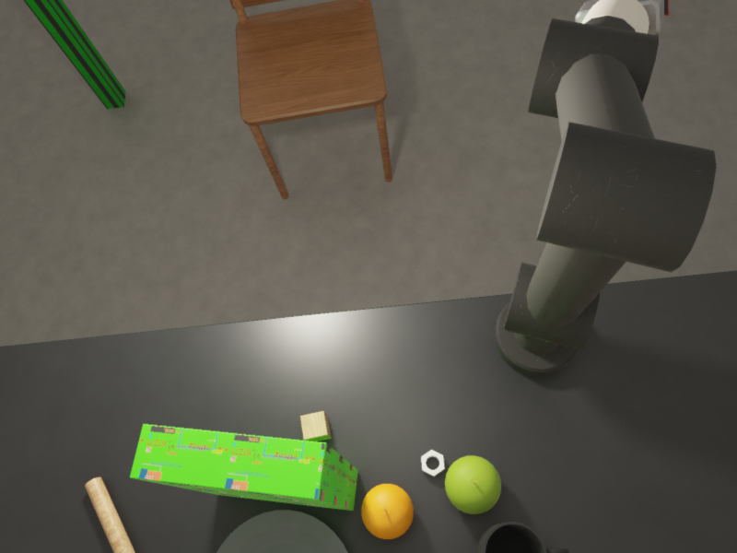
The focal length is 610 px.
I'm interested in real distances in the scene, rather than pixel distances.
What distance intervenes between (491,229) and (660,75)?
897 mm

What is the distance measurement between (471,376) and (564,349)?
14.6cm

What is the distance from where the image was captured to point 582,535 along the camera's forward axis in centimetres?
85.5

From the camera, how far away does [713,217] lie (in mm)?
2016

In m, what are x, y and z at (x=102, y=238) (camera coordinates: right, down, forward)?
(-0.967, -0.139, 2.225)

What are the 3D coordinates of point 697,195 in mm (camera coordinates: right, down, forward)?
(230, -56, 426)

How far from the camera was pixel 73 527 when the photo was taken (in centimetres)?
92.9

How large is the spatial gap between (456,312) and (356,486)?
31.3 centimetres

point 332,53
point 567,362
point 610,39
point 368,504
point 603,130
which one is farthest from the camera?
point 332,53

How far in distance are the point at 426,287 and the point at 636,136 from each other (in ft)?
5.16

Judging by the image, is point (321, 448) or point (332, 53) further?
point (332, 53)

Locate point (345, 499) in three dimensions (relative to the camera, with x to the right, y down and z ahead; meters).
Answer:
(-0.030, 0.297, 0.817)

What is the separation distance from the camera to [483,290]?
1998 millimetres

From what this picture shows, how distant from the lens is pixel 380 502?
0.84 m

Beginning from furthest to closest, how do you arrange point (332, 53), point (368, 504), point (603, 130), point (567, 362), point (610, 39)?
1. point (332, 53)
2. point (567, 362)
3. point (368, 504)
4. point (610, 39)
5. point (603, 130)

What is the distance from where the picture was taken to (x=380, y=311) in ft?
3.33

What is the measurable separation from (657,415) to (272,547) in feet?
1.96

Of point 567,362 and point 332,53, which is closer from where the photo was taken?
point 567,362

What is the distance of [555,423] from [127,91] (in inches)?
87.99

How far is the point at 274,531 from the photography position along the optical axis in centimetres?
88.7

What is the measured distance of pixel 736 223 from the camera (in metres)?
2.00

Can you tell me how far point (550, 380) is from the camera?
94.3cm
